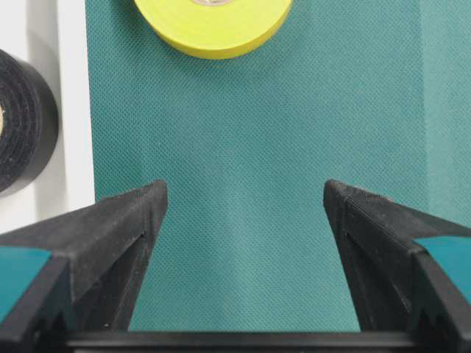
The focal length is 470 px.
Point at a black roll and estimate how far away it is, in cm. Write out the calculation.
Position in the image: (23, 126)
Edges: (29, 65), (29, 183)
Apparent size = 183 - 65 = 118 px
Physical size ≈ 5.2 cm
Distance = focal length × physical size / apparent size = 470 × 5.2 / 118 = 20.7 cm
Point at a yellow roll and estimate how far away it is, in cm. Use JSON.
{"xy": [213, 26], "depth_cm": 19.9}
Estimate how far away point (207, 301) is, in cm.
21.8
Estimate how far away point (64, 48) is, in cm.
17.4
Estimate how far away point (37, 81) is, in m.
0.200
